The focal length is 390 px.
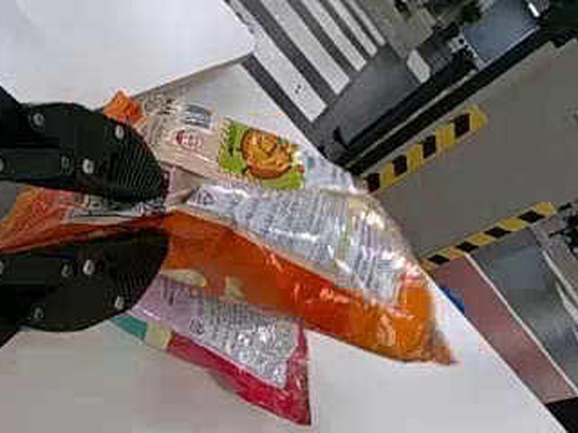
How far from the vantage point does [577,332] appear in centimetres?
496.2

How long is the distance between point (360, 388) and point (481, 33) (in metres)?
15.40

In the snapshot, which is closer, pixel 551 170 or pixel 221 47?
pixel 221 47

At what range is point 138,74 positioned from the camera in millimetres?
336

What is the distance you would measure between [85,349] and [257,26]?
8.746 feet

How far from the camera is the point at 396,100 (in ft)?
14.22

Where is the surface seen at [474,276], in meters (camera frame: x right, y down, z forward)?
(1.427, 0.467, 3.016)

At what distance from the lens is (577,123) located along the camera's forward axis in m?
1.85

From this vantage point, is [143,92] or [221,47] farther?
[221,47]

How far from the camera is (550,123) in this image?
74.91 inches

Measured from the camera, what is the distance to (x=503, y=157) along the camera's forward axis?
205.1 centimetres

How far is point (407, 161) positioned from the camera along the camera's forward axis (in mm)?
2180

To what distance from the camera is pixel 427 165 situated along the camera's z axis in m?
2.26

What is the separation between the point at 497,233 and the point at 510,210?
0.510 feet

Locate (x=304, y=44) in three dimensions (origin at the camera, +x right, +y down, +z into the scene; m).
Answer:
(0.118, -1.345, 3.039)

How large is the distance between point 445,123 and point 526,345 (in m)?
2.25

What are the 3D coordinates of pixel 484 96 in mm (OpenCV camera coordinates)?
(1038, -639, 2065)

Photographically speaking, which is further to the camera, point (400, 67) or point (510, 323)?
point (400, 67)

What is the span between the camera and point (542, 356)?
3.38 meters

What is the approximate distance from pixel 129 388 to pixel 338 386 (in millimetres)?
234

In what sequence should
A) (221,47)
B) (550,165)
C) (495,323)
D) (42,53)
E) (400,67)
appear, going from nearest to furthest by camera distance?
(42,53)
(221,47)
(550,165)
(495,323)
(400,67)

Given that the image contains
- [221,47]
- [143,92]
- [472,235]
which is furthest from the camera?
[472,235]

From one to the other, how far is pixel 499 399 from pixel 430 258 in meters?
1.86
